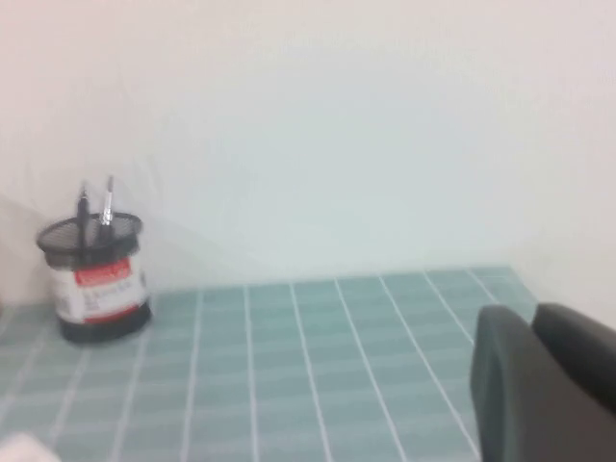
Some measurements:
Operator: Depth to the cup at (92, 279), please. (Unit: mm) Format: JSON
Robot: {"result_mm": 500}
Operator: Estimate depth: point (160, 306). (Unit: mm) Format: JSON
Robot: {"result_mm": 569}
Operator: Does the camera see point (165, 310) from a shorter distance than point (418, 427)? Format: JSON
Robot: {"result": false}
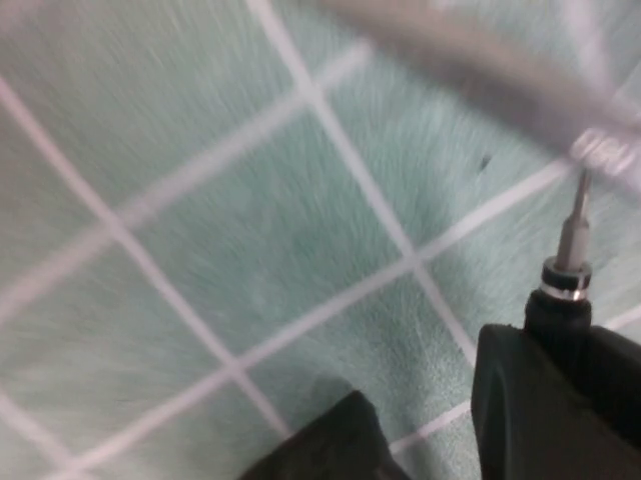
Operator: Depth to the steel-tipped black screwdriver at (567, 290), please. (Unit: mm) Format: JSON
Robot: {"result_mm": 114}
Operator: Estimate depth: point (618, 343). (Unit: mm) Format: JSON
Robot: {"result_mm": 104}
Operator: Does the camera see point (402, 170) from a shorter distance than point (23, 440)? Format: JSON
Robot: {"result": true}
